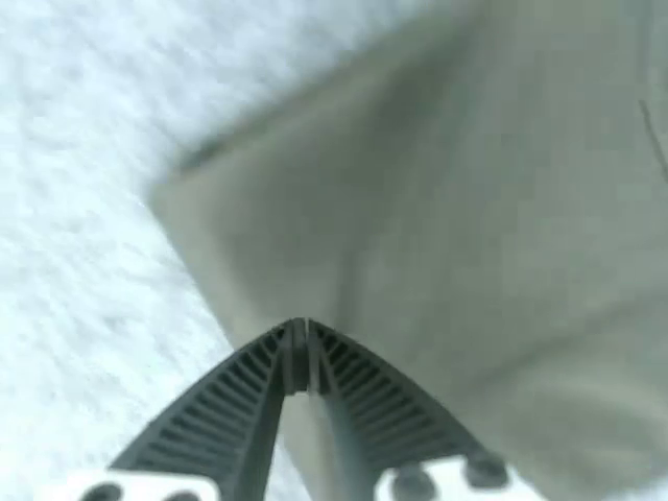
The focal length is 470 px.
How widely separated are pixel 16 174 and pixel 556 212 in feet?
0.600

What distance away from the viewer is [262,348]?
0.115 meters

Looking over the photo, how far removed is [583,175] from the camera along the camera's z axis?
0.156 meters

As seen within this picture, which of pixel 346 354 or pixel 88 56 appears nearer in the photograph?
pixel 346 354

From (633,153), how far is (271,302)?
0.129 metres

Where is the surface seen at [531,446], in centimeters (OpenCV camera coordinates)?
(6.9, 6.7, 16.5)

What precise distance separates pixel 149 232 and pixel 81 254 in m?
0.025

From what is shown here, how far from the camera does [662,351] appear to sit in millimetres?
158

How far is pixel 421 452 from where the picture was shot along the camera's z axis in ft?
0.268

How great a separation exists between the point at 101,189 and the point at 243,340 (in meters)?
0.071

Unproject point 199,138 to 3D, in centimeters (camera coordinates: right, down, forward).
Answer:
(-4.4, -3.8, 15.6)

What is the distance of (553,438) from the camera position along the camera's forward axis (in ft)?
0.539

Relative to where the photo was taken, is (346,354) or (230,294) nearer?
(346,354)

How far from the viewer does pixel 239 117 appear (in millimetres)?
155

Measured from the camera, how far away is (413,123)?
154mm

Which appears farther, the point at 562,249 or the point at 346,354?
the point at 562,249

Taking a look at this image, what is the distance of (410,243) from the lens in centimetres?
16.0
